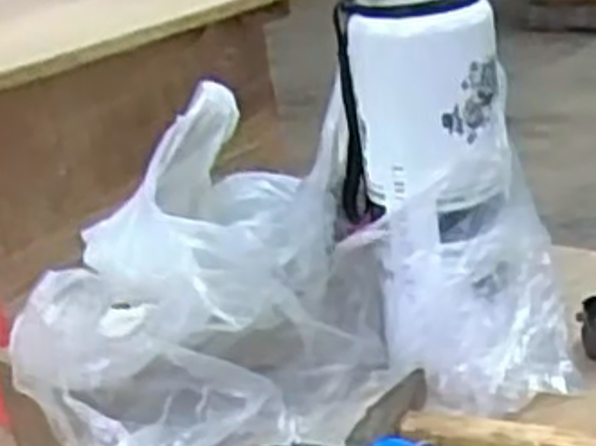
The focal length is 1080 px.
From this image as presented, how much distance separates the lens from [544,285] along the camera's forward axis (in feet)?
1.92

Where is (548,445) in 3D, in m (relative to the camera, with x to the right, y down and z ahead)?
(0.118, 0.105, 0.495)

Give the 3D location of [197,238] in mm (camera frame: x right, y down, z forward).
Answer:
(-50, 8, 549)

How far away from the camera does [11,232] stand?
0.57 metres

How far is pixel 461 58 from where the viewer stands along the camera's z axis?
0.53 meters

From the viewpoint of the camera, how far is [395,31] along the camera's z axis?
0.53 meters

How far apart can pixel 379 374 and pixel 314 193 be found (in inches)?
4.30

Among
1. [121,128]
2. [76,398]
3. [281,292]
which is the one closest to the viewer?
[76,398]

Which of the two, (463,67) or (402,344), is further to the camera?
(402,344)

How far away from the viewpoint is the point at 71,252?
58.3 centimetres

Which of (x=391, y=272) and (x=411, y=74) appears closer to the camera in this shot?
(x=411, y=74)

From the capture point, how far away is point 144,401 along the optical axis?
1.667 ft

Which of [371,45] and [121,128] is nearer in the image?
[371,45]

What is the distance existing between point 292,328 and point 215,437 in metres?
0.08

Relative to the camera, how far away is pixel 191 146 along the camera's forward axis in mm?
562

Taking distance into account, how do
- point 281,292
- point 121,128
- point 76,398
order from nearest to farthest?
point 76,398 → point 281,292 → point 121,128

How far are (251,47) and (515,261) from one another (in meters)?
0.20

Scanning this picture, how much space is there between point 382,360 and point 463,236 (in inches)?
3.80

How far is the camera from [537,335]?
0.57m

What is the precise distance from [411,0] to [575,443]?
0.23 m

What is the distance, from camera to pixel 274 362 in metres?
0.57

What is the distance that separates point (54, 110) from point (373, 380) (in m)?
0.22

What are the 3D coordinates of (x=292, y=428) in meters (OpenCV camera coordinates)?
(-0.003, 0.107, 0.555)
